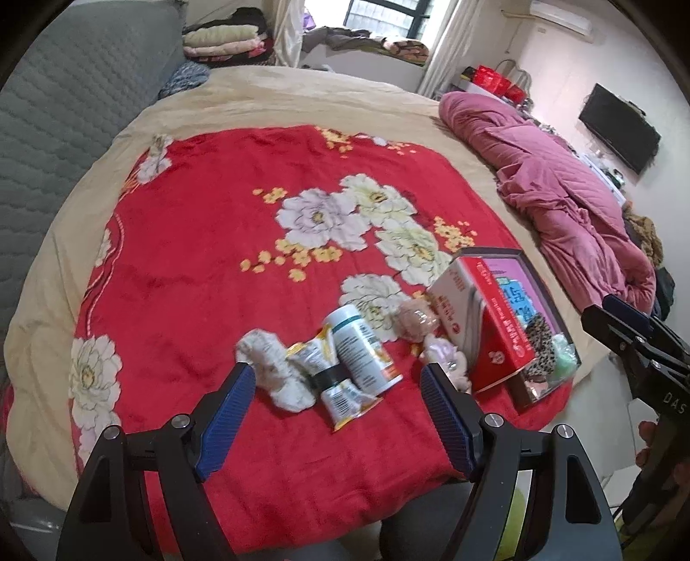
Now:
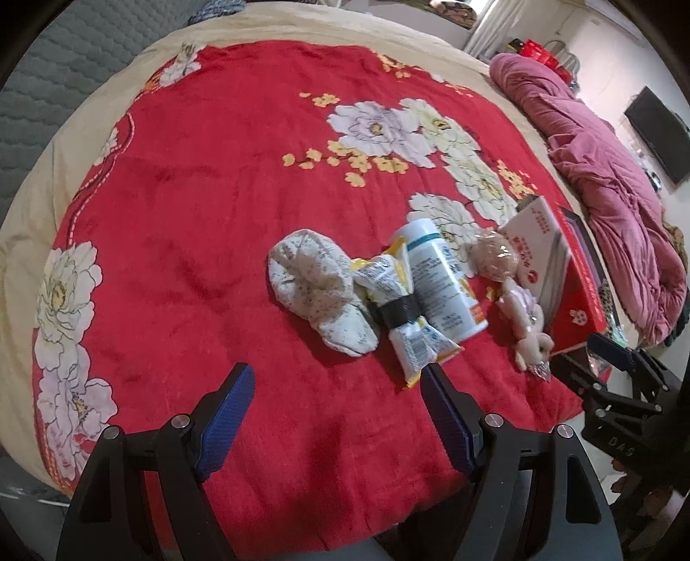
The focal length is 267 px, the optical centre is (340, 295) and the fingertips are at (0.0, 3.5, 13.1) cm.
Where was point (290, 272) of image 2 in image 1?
[250, 359]
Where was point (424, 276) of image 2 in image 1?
[346, 350]
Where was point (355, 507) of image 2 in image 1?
[309, 513]
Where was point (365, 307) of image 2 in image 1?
[303, 377]
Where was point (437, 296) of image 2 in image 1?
[357, 364]
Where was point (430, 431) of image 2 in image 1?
[358, 459]
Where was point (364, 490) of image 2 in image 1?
[313, 501]
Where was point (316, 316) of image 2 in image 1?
[268, 387]
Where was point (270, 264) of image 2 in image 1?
[237, 354]
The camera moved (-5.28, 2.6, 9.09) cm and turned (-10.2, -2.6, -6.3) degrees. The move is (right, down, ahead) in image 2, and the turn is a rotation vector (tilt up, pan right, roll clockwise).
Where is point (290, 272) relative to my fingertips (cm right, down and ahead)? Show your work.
In image 1: (250, 359)
Lens distortion: too large to triangulate
Depth ≈ 18.5 cm
Right of the camera = (x − centre x) × depth / focal length = (290 − 340) × 18.5 / 267 = -3.5 cm
Down from the camera = (y − centre y) × depth / focal length = (272 − 295) × 18.5 / 267 = -1.6 cm
Offset = (right, down, depth) − fingertips = (-3.5, -1.6, 18.5) − (0.0, 3.5, 13.1) = (-3.5, -5.1, 5.4) cm
Would closing now pinch that exact spot? no
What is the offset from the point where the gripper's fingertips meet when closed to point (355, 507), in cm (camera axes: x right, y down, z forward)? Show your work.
In image 1: (309, 513)
Lens distortion: too large to triangulate
Depth ≈ 14.0 cm
Right of the camera ≈ 1.1 cm
Down from the camera ≈ 14.5 cm
Offset = (right, down, depth) − fingertips = (1.1, 14.5, 14.0) − (0.0, 3.5, 13.1) = (1.1, 11.0, 0.9) cm
Would closing now pinch that exact spot? no
